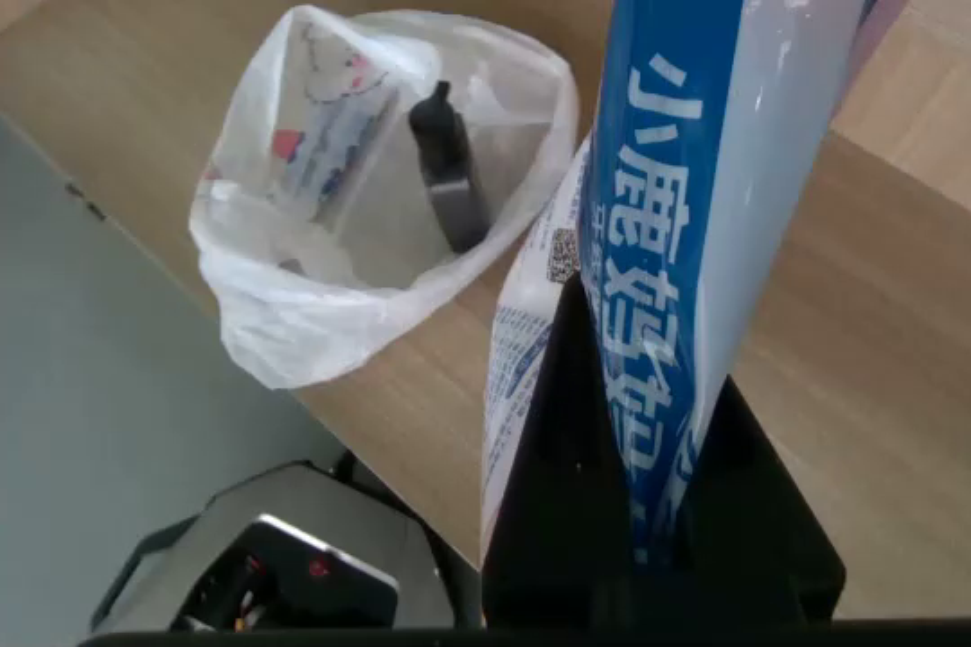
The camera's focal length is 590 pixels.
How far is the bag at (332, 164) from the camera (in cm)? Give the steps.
True span ~ 24.5 cm
Edges: (233, 95), (482, 269)
Apparent span = sqrt((482 - 233)**2 + (269 - 95)**2) = 304 px
Distance = focal length * true span / apparent span = 590 * 24.5 / 304 = 47.5 cm
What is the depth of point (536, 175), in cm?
45.9
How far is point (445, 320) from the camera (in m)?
0.47
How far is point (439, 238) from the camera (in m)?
0.50
